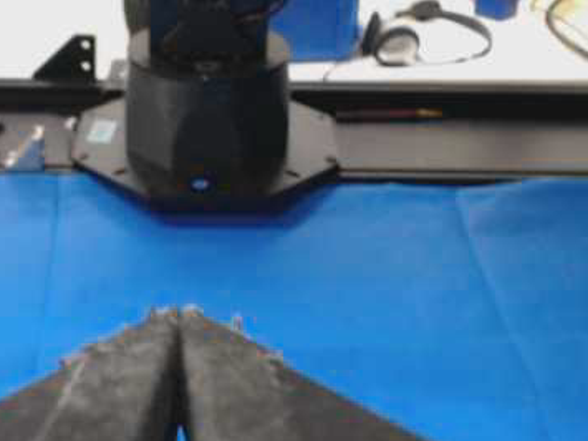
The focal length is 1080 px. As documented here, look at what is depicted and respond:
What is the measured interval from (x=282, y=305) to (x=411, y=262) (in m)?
0.105

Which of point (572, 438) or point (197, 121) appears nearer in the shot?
point (572, 438)

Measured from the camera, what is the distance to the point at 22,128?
2.858 feet

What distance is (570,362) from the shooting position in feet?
2.067

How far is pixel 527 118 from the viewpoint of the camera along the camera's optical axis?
94.3 centimetres

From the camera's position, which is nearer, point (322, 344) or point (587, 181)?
point (322, 344)

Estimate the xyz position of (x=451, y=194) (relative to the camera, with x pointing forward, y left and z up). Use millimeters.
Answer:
(809, -115, 18)

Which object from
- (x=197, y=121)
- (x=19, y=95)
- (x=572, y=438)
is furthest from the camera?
(x=19, y=95)

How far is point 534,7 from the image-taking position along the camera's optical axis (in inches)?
51.44

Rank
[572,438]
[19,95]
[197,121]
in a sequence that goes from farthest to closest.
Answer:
1. [19,95]
2. [197,121]
3. [572,438]

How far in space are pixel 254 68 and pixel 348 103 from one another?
0.750 feet

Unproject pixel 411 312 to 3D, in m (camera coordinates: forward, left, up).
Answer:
(0.663, -0.071, -0.056)

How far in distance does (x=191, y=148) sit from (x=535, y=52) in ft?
1.834

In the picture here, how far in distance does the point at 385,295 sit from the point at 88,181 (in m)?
0.246

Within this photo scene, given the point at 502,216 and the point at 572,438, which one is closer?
the point at 572,438

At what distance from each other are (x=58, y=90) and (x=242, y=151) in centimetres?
24.1

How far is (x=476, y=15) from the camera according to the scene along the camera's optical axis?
1.273 metres

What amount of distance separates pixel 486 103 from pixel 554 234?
0.205m

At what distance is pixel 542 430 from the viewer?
22.53 inches

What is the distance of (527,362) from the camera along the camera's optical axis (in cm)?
62.7

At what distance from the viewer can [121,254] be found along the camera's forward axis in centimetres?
69.7

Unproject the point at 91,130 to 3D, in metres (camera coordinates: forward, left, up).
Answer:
(0.814, 0.153, 0.069)

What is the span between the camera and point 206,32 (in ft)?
2.252
